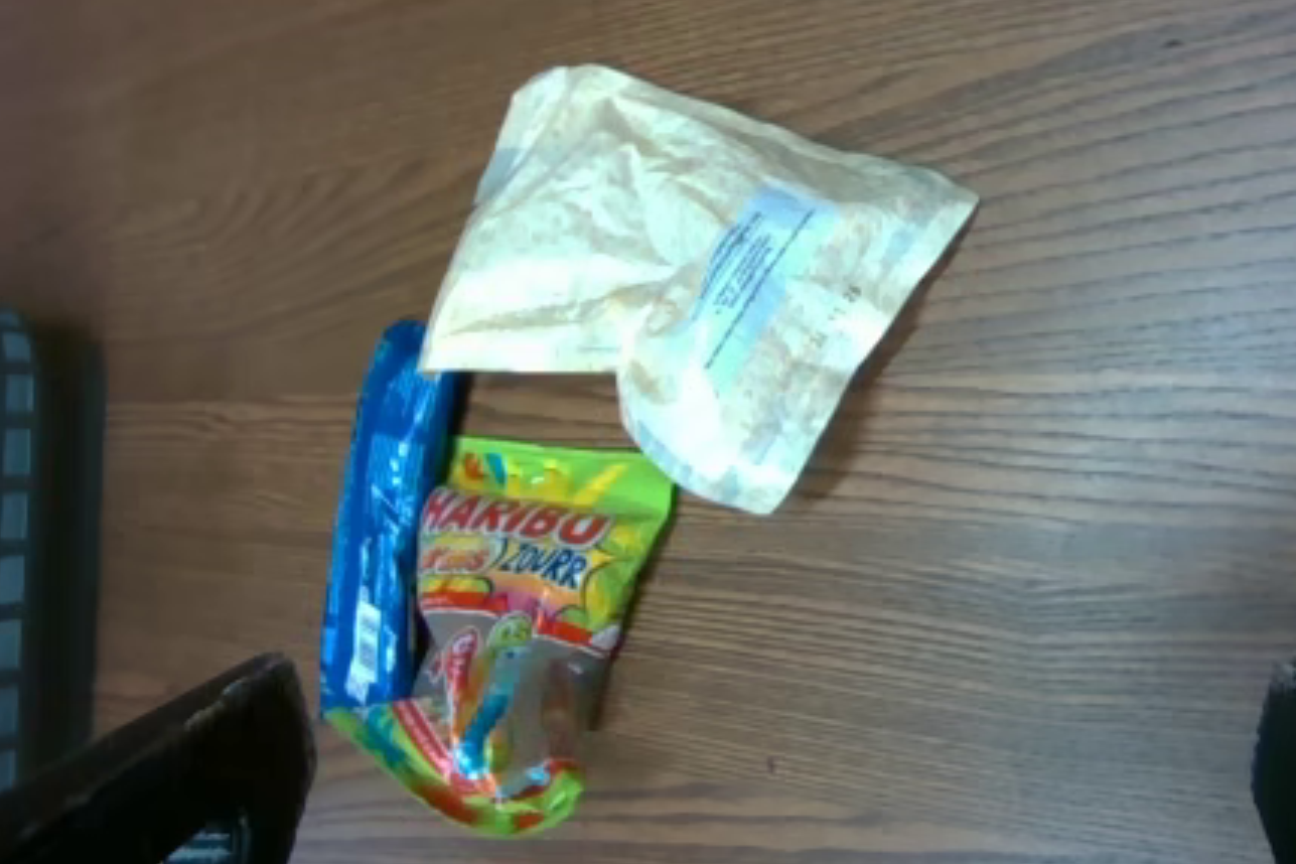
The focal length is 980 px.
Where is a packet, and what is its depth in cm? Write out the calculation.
Location: (539, 512)
Endpoints: (432, 807), (591, 451)
Size in the image = √((591 − 432)² + (807 − 451)²) = 390 px
Physical size ≈ 15.3 cm
Depth = focal length × physical size / size in the image = 980 × 15.3 / 390 = 38.4 cm
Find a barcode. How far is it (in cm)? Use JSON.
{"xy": [367, 611], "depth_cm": 46.2}
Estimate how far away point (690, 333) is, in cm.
35.5
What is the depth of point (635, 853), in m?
0.415
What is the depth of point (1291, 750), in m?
0.088
